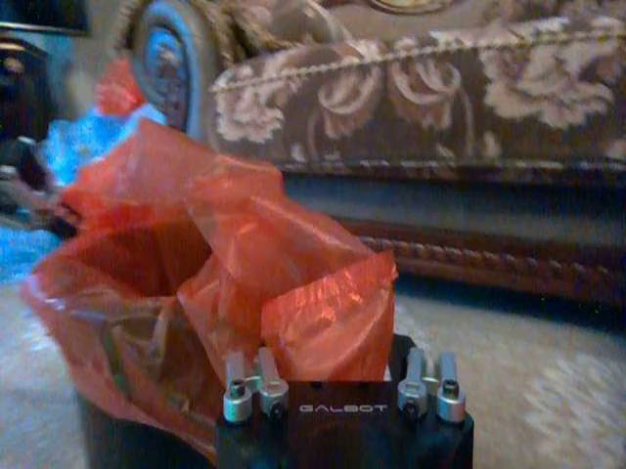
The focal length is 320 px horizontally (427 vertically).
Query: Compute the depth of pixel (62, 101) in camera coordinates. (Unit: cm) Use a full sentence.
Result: The camera depth at pixel (62, 101) is 198.8 centimetres.
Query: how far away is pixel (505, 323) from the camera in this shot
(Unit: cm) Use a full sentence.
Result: Judging by eye, pixel (505, 323) is 71.4 centimetres from the camera.
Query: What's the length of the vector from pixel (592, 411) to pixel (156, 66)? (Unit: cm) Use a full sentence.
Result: The segment joining pixel (592, 411) and pixel (156, 66) has a length of 116.2 centimetres.
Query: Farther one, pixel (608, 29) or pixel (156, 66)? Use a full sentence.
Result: Comparing pixel (156, 66) and pixel (608, 29), the more distant object is pixel (156, 66).
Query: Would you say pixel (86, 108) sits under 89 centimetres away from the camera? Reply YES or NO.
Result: NO
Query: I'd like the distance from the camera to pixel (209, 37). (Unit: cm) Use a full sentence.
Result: Seen from the camera, pixel (209, 37) lies at a depth of 88.0 centimetres.
